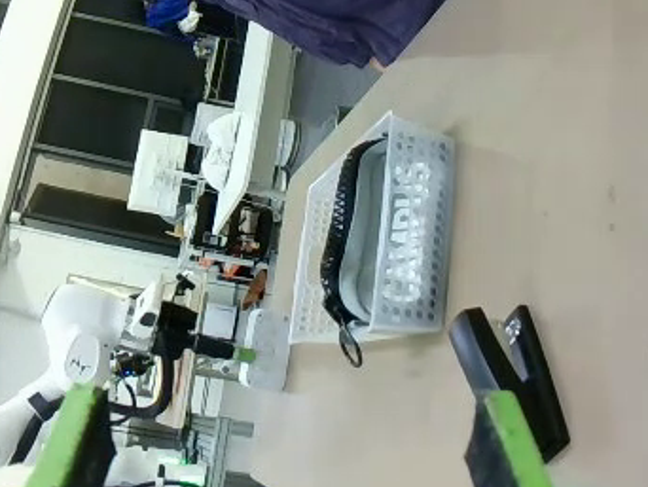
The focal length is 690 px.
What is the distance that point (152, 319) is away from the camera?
1.031 metres

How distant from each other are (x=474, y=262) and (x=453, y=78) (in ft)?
0.706

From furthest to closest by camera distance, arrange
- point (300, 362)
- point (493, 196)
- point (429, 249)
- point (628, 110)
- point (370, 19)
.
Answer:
point (300, 362) > point (370, 19) > point (429, 249) > point (493, 196) > point (628, 110)

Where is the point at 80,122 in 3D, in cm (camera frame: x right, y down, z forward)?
(-235.9, -116.8, 628.9)

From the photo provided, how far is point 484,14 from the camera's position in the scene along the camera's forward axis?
25.25 inches

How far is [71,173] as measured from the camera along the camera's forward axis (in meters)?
6.350

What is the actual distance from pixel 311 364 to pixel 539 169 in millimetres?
578

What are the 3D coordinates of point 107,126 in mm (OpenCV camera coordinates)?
(-2110, -1138, 6377)

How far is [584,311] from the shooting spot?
0.432 metres

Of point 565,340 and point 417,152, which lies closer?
point 565,340

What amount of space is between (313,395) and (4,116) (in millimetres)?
5658

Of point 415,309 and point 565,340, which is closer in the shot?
point 565,340

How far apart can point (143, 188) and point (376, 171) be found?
193.69 inches

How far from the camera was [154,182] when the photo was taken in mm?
5332

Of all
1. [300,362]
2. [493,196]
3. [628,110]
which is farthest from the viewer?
[300,362]

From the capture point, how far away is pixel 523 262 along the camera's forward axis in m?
0.514

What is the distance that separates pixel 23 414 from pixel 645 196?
3.149 ft

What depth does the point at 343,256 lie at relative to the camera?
65.5cm

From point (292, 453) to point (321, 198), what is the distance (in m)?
0.397

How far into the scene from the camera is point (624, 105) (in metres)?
0.419

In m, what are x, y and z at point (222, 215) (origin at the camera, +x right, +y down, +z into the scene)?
(-0.331, -0.092, 2.225)

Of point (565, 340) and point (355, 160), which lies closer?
point (565, 340)

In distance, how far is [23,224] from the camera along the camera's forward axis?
606.0cm
